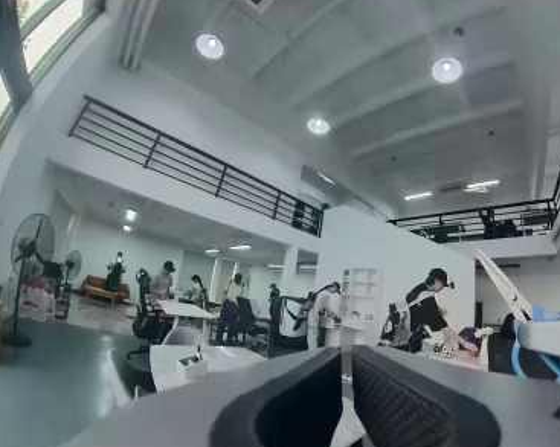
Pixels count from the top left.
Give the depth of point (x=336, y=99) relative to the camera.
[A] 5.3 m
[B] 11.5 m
A
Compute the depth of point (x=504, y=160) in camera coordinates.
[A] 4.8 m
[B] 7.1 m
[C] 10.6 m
A
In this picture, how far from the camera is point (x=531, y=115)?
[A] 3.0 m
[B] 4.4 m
A
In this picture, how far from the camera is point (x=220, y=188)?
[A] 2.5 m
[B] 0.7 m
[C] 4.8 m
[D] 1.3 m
C
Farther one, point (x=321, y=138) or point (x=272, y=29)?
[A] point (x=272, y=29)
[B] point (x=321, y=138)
B
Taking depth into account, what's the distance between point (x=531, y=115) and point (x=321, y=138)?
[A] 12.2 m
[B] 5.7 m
B
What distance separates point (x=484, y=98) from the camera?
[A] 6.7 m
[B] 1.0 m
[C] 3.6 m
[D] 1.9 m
C
